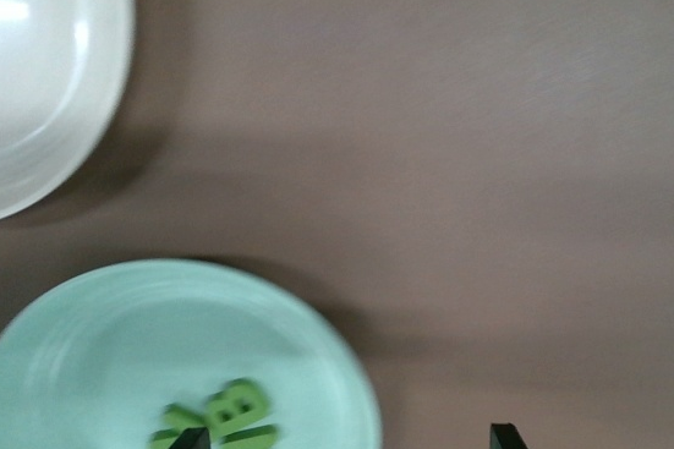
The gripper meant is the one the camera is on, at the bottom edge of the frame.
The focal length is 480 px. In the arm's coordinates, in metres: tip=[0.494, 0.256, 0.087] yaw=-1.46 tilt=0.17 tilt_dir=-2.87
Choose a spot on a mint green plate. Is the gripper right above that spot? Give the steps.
Mint green plate: pixel (131, 338)
Where the gripper would land: (356, 322)
Error right in the image ≈ -0.116 m
Error up in the image ≈ -0.003 m
Image right, in the arm's axes = (cos(yaw), sin(yaw)) = (cos(-1.46), sin(-1.46)) = (0.111, -0.994)
Image up, in the arm's axes = (-sin(yaw), cos(yaw)) = (0.994, 0.111)
Move = error right · image right + error up · image up = -0.116 · (0.111, -0.994) + (-0.003) · (0.994, 0.111) = (-0.016, 0.115) m
New position = tip + move = (0.494, 0.256) + (-0.016, 0.115) = (0.478, 0.371) m
Distance to move = √((-0.016)² + 0.115²) = 0.116 m
Lined up (within 0.02 m)? 0.116 ≥ 0.02, so no
